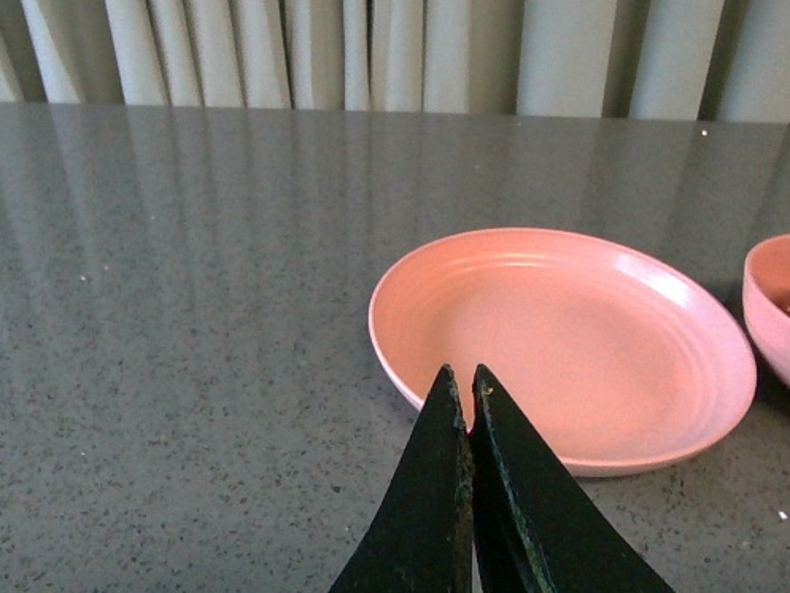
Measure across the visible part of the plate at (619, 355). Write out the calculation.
Real span ~ 19.0 cm
Opposite edges: (387, 270), (741, 419)
Span in pixels = sqrt((741 - 387)**2 + (419 - 270)**2) = 384 px
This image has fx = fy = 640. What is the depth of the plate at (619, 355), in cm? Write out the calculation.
Distance = focal length * real span / span in pixels = 640 * 19.0 / 384 = 31.7 cm
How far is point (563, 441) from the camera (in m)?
0.293
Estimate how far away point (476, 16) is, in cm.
68.5
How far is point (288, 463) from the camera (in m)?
0.282
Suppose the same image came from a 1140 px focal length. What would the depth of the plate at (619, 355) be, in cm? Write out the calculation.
Distance = focal length * real span / span in pixels = 1140 * 19.0 / 384 = 56.4 cm
